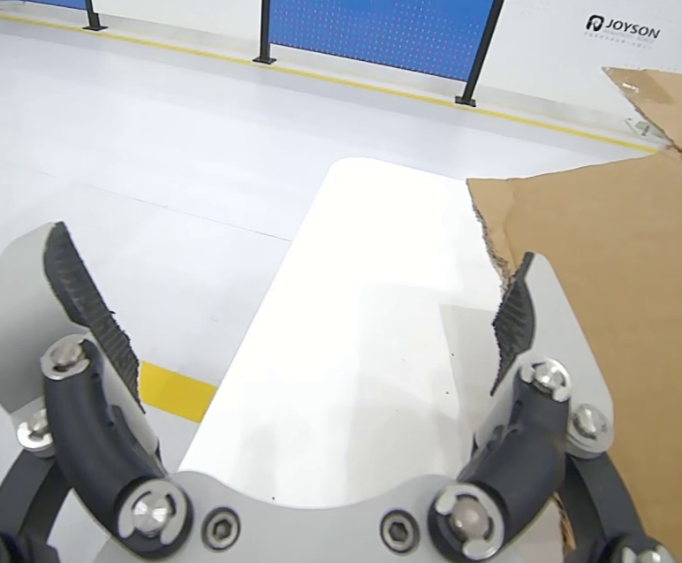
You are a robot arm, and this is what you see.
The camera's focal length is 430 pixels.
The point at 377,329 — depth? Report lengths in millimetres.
Close to 320 millimetres.
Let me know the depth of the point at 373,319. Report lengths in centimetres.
32.7 centimetres.
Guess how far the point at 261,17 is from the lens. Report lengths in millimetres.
2686 millimetres, roughly.
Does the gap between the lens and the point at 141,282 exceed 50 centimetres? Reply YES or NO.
YES
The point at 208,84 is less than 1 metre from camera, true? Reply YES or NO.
NO
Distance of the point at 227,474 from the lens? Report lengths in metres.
I'd estimate 0.227 metres.
